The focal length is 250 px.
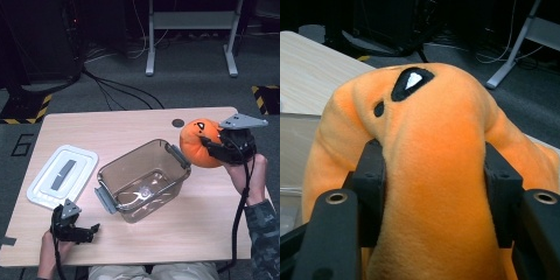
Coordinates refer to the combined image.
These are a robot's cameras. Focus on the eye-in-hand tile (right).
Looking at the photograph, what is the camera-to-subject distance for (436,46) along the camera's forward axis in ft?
6.788

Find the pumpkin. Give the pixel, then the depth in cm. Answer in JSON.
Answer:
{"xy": [432, 158], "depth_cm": 7.5}

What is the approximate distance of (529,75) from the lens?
198.8 centimetres

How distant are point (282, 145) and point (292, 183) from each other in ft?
0.250

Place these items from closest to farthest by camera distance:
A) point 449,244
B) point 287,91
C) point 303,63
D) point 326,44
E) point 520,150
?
point 449,244, point 520,150, point 287,91, point 303,63, point 326,44

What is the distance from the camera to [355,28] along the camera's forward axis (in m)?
1.814

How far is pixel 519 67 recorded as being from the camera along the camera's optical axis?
6.719 feet

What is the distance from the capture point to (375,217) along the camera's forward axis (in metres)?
0.074

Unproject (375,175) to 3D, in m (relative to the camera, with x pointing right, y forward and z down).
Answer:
(-0.013, 0.073, 0.010)

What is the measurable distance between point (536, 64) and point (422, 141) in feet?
7.577

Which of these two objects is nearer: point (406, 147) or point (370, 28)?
point (406, 147)

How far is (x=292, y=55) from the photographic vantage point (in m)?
0.578

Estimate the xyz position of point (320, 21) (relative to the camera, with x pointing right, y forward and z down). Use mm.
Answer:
(-694, 1712, -823)

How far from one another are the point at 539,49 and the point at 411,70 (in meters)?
2.269

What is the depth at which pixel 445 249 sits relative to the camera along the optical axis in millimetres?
71

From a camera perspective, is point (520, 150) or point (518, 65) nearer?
point (520, 150)

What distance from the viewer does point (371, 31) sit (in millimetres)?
1815

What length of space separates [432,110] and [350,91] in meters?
0.038
